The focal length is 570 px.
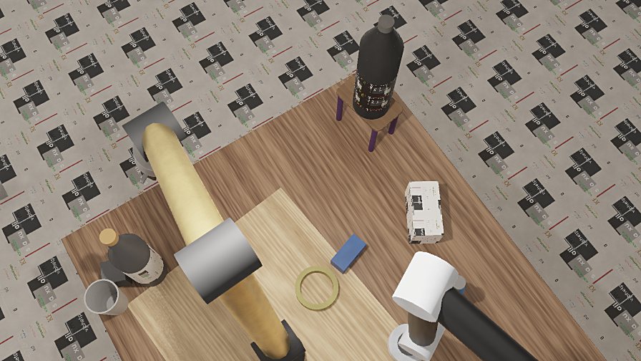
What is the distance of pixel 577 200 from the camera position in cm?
233.1

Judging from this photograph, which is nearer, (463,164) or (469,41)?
(463,164)

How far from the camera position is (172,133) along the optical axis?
0.921 m

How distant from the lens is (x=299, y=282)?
1309mm

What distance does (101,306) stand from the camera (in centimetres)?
127.6

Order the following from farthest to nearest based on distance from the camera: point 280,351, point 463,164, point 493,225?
point 463,164, point 493,225, point 280,351

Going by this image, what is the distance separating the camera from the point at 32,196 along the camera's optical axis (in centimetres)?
231.7

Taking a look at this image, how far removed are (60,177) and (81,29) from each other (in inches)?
28.32

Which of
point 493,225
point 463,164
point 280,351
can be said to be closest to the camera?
point 280,351

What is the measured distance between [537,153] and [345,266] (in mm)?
1420

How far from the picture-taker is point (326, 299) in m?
1.319

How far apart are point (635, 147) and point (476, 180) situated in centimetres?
69.9

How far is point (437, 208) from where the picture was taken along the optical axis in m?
1.321

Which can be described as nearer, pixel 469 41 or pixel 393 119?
pixel 393 119

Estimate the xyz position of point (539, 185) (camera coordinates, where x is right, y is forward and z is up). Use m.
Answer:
(0.897, 2.353, -0.019)

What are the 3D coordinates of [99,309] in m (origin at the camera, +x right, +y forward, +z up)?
(-0.482, 1.251, -0.281)

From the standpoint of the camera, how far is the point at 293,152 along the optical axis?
1.451 metres

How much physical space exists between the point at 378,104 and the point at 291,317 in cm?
51.6

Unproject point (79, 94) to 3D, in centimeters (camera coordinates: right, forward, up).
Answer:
(-104.3, 248.4, 36.9)

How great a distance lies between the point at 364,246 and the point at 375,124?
28.5 centimetres

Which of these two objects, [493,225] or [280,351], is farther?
[493,225]

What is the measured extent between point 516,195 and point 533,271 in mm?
1041

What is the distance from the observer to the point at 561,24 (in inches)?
103.74
